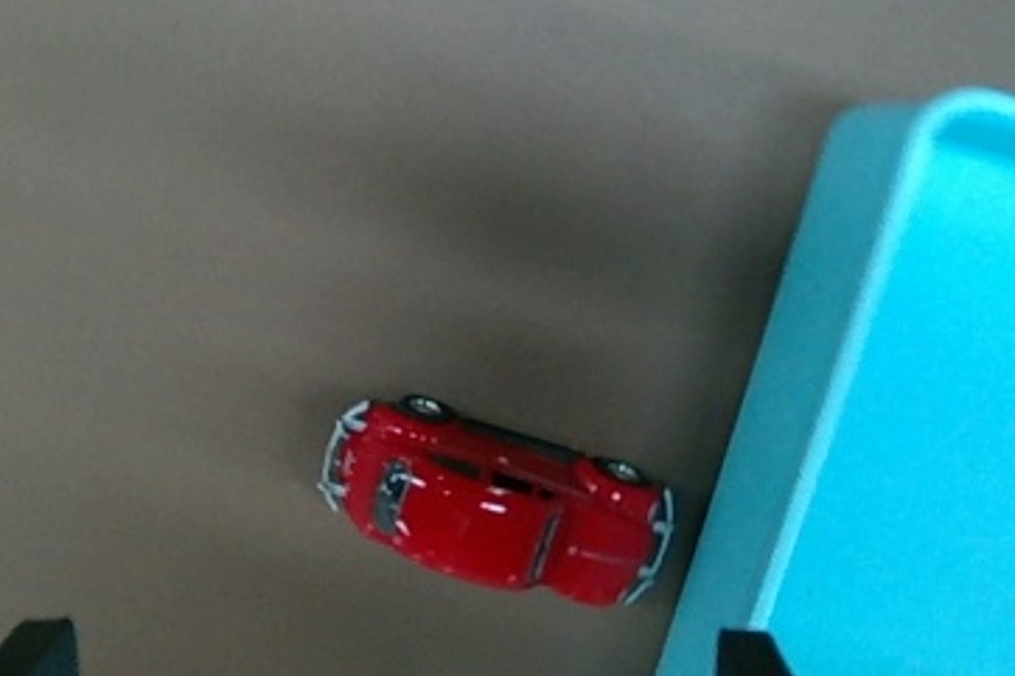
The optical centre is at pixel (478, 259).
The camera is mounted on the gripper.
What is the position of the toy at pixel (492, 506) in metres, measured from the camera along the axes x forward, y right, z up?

(0.333, 0.004, -0.076)

